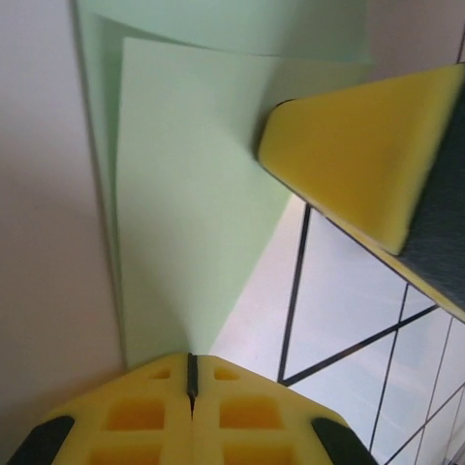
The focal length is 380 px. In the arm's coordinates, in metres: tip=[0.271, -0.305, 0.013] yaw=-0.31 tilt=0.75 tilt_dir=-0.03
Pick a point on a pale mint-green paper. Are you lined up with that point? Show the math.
Pale mint-green paper: pixel (323, 29)
Going straight down, the gripper lands at: (180, 366)
Error right in the image ≈ 0.049 m
Error up in the image ≈ 0.085 m
Image right, in the arm's axes = (cos(yaw), sin(yaw)) = (cos(-0.31), sin(-0.31)) = (0.952, -0.305)
Image up, in the arm's axes = (-sin(yaw), cos(yaw)) = (0.305, 0.952)
Move = error right × image right + error up × image up = 0.049 × (0.952, -0.305) + 0.085 × (0.305, 0.952) = (0.073, 0.066) m
Target = tip + move = (0.271, -0.305) + (0.073, 0.066) = (0.344, -0.239) m
Distance to move = √(0.073² + 0.066²) = 0.098 m
Lined up (within 0.02 m)? 0.098 ≥ 0.02, so no
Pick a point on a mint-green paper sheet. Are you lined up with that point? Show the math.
Mint-green paper sheet: pixel (185, 77)
Going straight down, the gripper lands at: (180, 366)
Error right in the image ≈ 0.001 m
Error up in the image ≈ 0.069 m
Image right, in the arm's axes = (cos(yaw), sin(yaw)) = (cos(-0.31), sin(-0.31)) = (0.952, -0.305)
Image up, in the arm's axes = (-sin(yaw), cos(yaw)) = (0.305, 0.952)
Move = error right × image right + error up × image up = 0.001 × (0.952, -0.305) + 0.069 × (0.305, 0.952) = (0.022, 0.065) m
Target = tip + move = (0.271, -0.305) + (0.022, 0.065) = (0.293, -0.240) m
Distance to move = √(0.022² + 0.065²) = 0.069 m
Lined up (within 0.02 m)? 0.069 ≥ 0.02, so no
